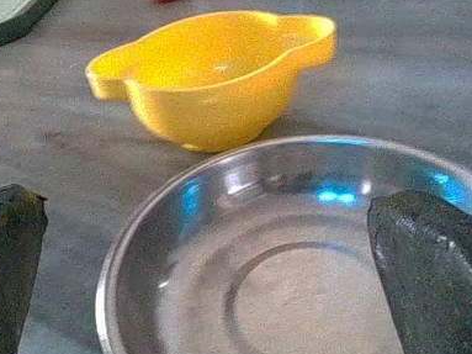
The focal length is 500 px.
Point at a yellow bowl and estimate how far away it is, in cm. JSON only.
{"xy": [205, 105], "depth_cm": 25.2}
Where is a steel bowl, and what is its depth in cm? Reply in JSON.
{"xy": [245, 327], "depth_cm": 19.4}
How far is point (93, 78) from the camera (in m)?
0.29
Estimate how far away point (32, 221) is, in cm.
9.3
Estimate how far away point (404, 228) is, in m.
0.08
